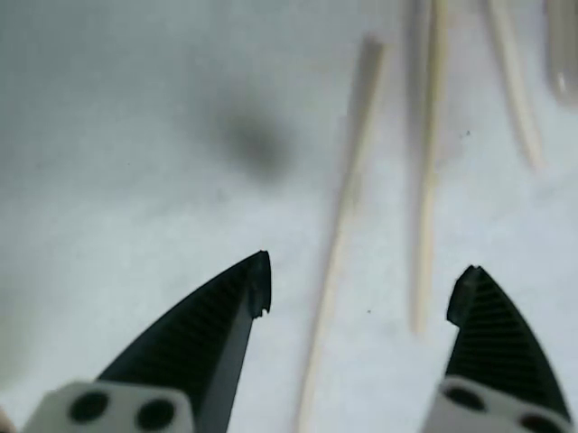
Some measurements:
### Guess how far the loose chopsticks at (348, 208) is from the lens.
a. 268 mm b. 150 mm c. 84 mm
b

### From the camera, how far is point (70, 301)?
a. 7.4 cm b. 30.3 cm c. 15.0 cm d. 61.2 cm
c

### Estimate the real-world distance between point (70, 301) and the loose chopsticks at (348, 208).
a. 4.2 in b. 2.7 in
a

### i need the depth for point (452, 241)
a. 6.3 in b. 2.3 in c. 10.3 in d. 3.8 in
a

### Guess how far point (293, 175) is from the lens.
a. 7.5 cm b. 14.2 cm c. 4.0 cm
b

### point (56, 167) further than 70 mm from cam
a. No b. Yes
b

